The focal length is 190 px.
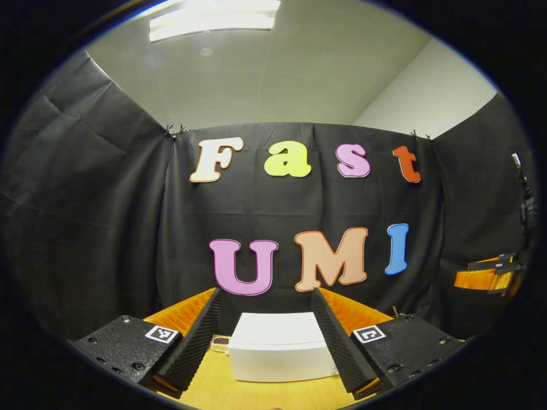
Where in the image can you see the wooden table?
(267, 392)

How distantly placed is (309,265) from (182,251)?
0.596m

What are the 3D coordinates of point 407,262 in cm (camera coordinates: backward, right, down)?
(-70.9, 69.1, 32.6)

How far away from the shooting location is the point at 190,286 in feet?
2.401

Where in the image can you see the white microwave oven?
(278, 347)

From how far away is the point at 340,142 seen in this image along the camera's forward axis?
90.2 cm

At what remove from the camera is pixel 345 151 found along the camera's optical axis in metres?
0.880

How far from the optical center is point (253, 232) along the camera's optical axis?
785 mm

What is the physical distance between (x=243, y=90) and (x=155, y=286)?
8.574 feet

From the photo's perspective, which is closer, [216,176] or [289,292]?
[289,292]

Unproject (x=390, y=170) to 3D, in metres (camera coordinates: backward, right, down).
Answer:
(-0.830, 0.638, -0.215)

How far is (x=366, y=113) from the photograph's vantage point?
82.90 inches

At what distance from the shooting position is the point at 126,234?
0.577 m

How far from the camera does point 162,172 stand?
0.886 m

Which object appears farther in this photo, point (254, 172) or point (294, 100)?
point (294, 100)

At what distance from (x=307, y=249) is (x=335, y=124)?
2.709ft

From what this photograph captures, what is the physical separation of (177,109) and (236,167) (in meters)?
2.399

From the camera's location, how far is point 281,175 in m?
0.866

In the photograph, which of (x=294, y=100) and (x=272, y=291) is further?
(x=294, y=100)
